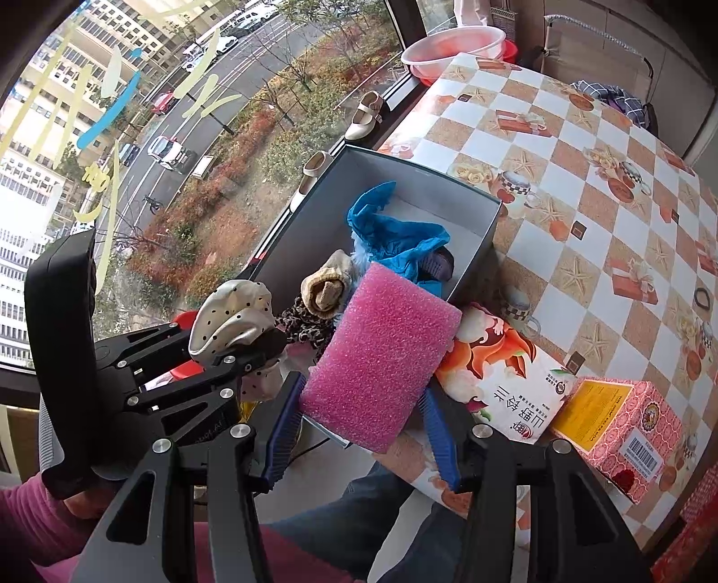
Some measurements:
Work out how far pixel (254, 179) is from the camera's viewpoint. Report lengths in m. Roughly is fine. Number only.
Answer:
1.51
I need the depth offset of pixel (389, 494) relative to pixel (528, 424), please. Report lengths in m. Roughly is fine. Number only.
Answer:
0.25
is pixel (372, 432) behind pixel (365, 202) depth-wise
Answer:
no
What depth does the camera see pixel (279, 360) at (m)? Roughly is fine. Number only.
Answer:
0.18
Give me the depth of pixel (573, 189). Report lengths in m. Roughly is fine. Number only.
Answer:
0.29
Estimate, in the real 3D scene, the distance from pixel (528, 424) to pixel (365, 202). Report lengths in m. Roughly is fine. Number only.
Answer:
0.28
